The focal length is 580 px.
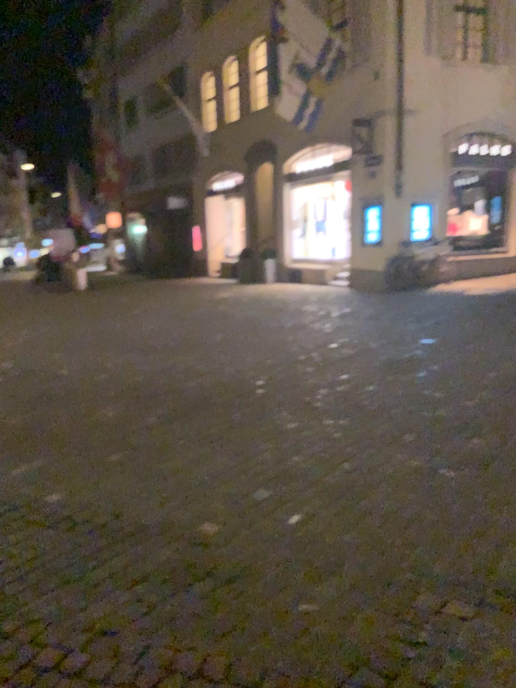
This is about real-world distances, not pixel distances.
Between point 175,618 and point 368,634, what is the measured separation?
0.76 meters

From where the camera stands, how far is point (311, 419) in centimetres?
454

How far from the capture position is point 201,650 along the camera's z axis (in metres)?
2.13

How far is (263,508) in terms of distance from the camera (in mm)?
3191

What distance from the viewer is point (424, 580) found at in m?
2.50

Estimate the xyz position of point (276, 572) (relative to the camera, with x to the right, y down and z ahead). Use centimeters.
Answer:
(9, 105, 259)

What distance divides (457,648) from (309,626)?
540 millimetres

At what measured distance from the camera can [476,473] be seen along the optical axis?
352cm

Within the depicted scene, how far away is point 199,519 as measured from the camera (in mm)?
3105

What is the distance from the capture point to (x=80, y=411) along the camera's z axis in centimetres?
498

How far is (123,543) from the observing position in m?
2.90

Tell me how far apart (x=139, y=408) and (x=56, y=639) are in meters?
2.81

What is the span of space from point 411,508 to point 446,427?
1309 millimetres

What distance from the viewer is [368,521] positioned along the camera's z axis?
3002 mm

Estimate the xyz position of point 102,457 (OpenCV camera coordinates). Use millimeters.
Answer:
(-1067, 830, 4004)

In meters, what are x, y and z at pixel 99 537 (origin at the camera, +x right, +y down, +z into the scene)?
(-0.80, 1.03, 2.96)

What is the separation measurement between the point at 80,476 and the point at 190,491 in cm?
80
